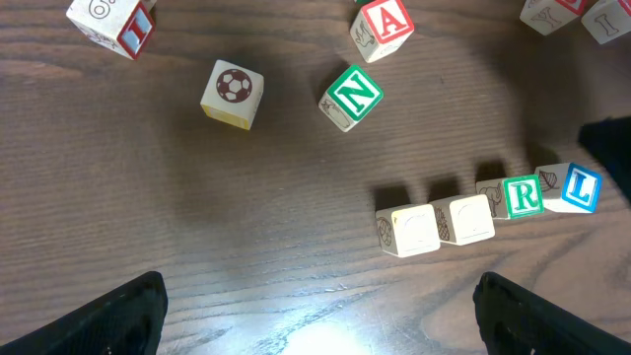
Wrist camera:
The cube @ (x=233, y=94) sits 5.4 inches from the gripper's fingertips.
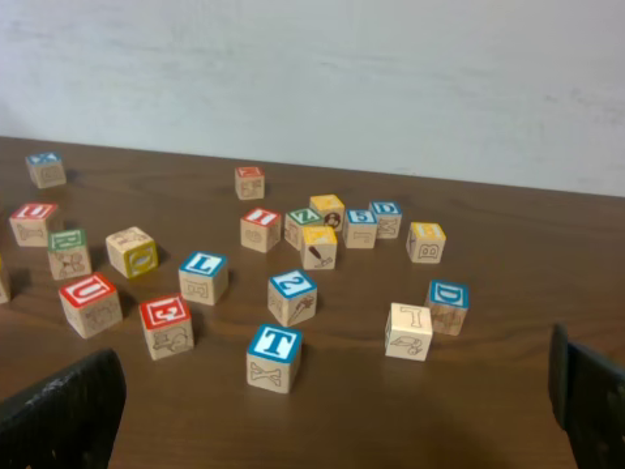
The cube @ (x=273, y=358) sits 7.4 inches from the gripper's fingertips.
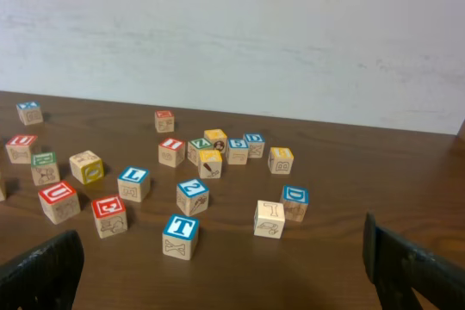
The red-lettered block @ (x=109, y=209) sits 9.1 inches from the gripper's fingertips.
